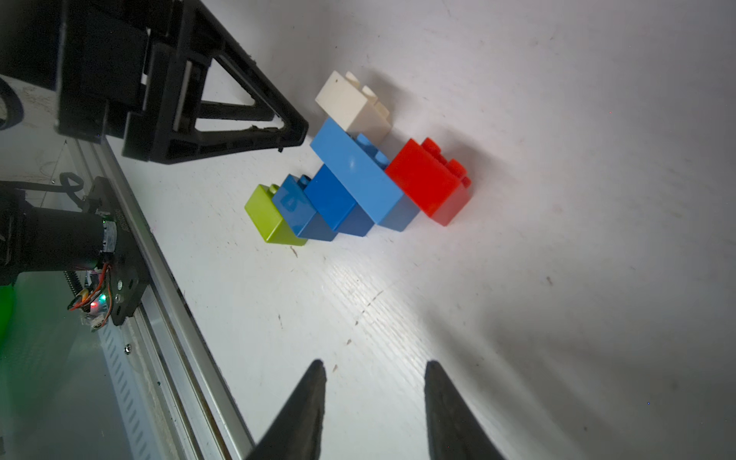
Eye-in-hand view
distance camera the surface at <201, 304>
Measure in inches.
~9.0 in
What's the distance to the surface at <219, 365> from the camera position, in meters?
~0.209 m
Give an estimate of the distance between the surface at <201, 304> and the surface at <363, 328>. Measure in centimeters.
~16.3 cm
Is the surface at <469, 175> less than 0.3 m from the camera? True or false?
true
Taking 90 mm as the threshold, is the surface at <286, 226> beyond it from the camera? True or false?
true
